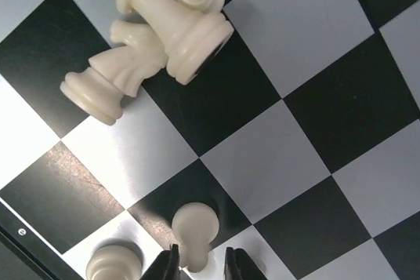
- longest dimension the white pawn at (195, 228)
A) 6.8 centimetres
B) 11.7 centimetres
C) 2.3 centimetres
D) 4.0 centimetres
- C) 2.3 centimetres
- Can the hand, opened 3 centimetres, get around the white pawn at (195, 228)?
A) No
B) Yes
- B) Yes
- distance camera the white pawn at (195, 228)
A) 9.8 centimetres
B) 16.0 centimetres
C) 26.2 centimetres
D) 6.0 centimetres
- A) 9.8 centimetres
